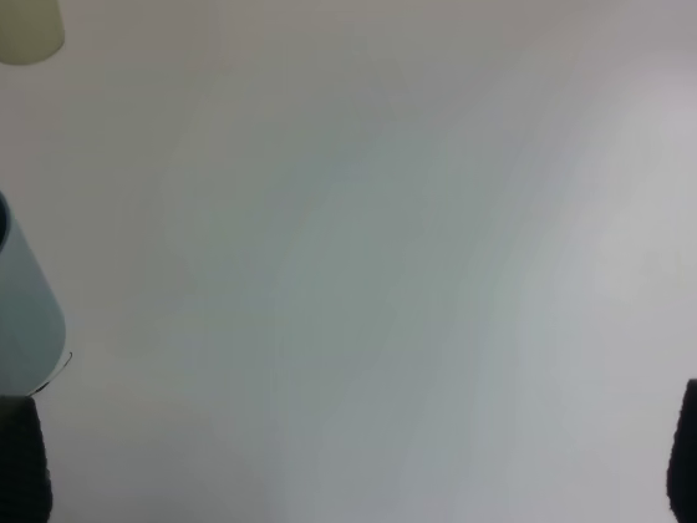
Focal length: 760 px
Locate the pale yellow-green tumbler with one point.
(8, 13)
I need the actual distance from point (393, 126) to point (472, 512), not the on-screen one. Roughly is fine.
23 cm or so.
